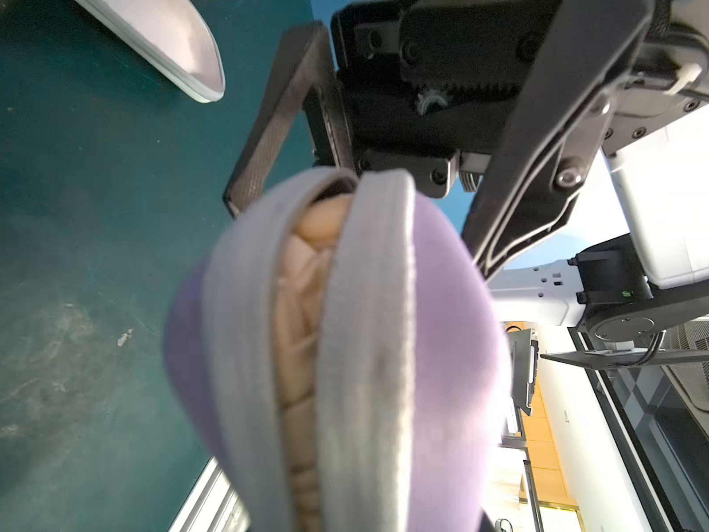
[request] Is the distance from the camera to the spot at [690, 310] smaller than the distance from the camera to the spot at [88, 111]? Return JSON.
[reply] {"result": false}
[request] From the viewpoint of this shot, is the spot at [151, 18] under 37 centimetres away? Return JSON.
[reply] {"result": true}
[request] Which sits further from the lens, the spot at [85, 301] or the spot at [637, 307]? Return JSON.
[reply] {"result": "spot at [637, 307]"}
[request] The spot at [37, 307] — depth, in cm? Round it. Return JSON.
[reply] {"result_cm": 15}
